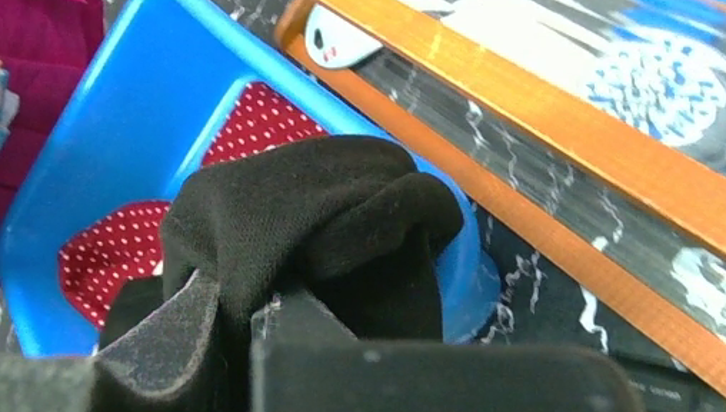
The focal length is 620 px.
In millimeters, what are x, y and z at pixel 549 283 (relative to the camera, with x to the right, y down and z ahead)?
(107, 45, 380)

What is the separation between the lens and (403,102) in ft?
1.535

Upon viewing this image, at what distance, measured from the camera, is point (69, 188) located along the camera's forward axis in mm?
540

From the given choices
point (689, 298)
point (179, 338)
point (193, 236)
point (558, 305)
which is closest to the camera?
point (179, 338)

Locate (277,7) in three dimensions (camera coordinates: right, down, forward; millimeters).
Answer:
(-83, -191, 585)

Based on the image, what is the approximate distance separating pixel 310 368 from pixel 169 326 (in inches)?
2.36

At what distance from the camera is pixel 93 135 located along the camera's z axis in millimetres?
527

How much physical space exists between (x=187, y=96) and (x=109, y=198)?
0.123 meters

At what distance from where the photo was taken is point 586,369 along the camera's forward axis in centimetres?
3.5

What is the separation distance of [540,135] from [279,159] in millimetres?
136

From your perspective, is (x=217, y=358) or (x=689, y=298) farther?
(x=689, y=298)

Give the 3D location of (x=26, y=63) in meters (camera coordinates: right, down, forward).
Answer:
(-0.297, -0.125, 0.509)

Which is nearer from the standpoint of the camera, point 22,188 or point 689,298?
point 689,298

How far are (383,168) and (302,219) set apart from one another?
0.076ft

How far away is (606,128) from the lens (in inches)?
8.74

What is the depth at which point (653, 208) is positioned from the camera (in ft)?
0.682

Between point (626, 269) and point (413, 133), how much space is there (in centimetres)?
16.2

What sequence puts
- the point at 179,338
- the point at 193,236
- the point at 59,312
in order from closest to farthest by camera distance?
the point at 179,338
the point at 193,236
the point at 59,312

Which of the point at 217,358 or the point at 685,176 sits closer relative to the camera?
the point at 217,358

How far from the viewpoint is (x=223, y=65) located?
1.817ft

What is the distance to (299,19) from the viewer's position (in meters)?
0.511

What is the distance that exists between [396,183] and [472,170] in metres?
0.293

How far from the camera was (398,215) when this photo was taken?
11.5 cm
